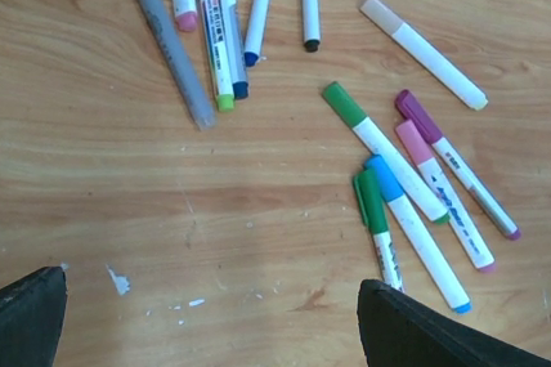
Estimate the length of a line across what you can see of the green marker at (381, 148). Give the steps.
Actual size: about 12.3 cm
Edges: (328, 86), (446, 222)
Size in pixels = sqrt((446 - 328)^2 + (222 - 86)^2) = 180 px
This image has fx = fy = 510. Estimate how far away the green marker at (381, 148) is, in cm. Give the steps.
Depth = focal length * actual size / size in pixels = 510 * 12.3 / 180 = 34.9 cm
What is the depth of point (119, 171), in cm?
26.0
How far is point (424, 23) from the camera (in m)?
0.374
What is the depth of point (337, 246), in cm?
31.0
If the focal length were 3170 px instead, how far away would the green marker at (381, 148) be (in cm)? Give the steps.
Depth = focal length * actual size / size in pixels = 3170 * 12.3 / 180 = 216.6 cm
